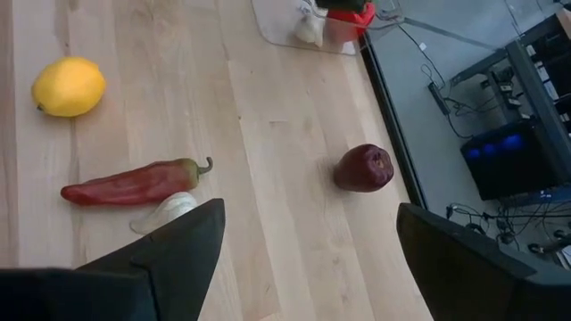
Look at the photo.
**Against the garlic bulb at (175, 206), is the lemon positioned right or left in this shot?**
Left.

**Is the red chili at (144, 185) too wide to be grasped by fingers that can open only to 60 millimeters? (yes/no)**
No.

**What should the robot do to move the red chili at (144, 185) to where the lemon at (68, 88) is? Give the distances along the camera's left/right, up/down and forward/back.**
63 millimeters left / 93 millimeters up / 18 millimeters back.

